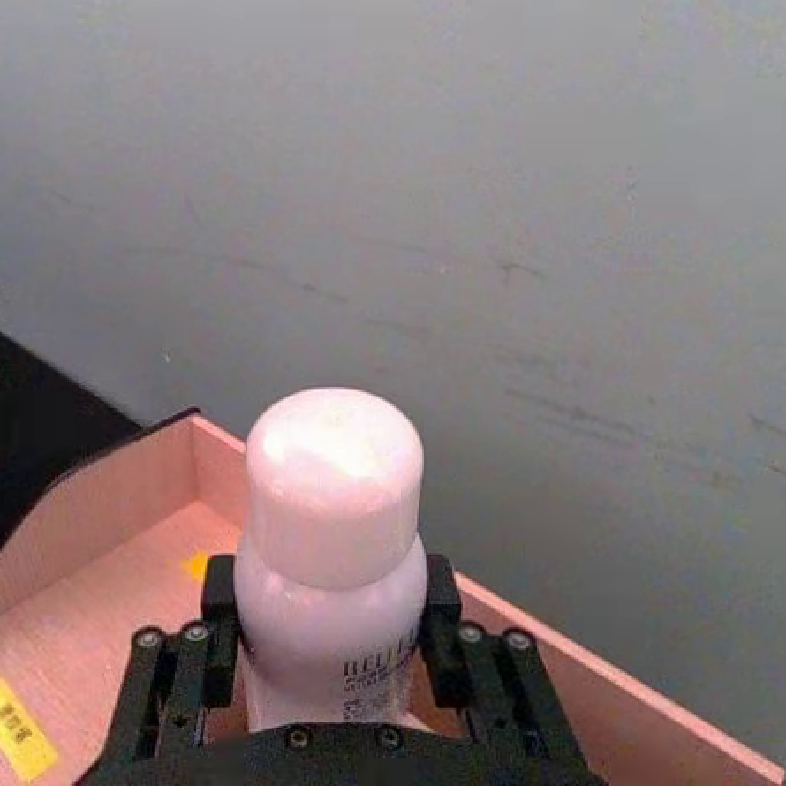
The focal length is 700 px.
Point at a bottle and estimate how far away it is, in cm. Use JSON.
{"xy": [329, 566], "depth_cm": 12.6}
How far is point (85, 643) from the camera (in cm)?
29.8
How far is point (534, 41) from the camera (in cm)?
26.0
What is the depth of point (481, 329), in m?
0.327
